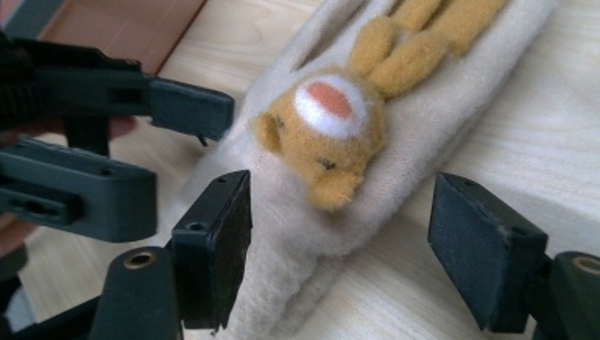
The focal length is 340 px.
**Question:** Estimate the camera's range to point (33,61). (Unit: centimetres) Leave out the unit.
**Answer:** 15.9

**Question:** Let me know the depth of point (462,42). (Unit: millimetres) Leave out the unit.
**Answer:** 121

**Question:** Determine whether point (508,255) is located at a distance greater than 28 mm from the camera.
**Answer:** Yep.

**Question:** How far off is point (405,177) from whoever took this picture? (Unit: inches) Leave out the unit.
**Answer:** 4.4

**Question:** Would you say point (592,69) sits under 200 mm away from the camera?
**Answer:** Yep.

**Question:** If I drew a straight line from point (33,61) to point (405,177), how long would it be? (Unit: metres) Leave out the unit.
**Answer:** 0.174

